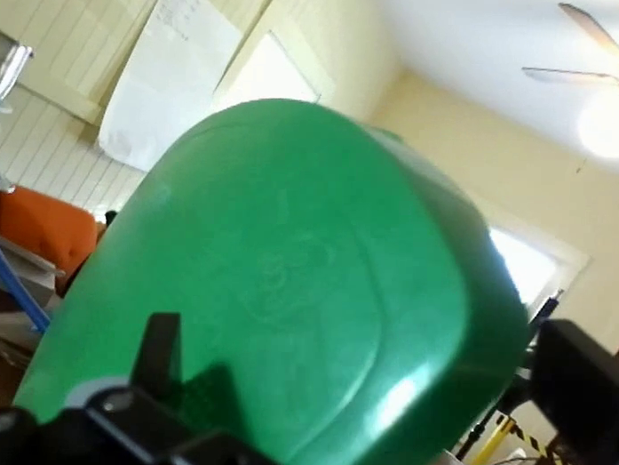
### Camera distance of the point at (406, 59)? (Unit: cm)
about 473.1 cm

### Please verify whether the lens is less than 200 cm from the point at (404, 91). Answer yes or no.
no

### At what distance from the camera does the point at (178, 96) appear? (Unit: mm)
about 2949 mm

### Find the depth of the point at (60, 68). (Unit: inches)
about 90.7 in

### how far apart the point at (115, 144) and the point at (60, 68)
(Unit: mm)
about 511 mm

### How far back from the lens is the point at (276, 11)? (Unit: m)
about 3.262 m

